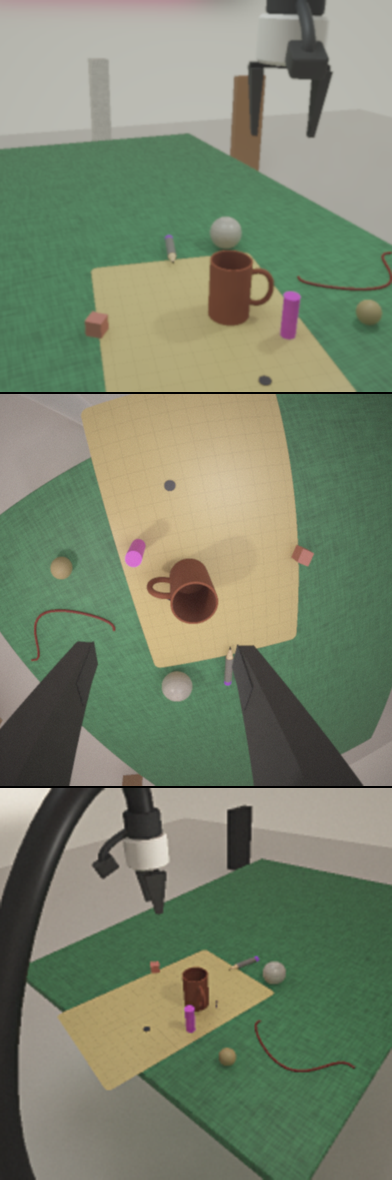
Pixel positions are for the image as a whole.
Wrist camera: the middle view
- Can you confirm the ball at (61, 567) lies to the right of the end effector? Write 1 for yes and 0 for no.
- 0
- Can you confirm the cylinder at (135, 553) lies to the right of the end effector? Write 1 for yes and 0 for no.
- 0
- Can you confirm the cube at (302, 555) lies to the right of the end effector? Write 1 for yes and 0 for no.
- 1
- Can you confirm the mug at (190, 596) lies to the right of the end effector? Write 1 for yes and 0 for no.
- 1
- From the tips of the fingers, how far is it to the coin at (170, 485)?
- 0.329m
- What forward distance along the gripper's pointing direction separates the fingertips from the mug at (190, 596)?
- 0.309m
